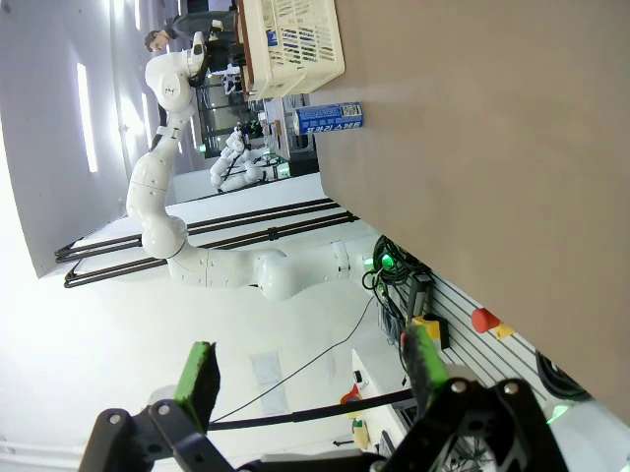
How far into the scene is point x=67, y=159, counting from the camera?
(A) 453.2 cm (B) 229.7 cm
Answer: B
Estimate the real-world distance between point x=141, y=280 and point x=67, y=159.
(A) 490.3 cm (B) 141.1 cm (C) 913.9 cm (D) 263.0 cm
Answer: B
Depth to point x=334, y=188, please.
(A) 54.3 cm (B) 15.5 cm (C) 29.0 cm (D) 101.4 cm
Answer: D
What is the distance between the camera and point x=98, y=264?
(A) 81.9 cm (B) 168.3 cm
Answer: B
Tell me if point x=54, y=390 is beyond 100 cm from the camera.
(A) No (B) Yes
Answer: B
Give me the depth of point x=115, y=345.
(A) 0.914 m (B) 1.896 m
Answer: B
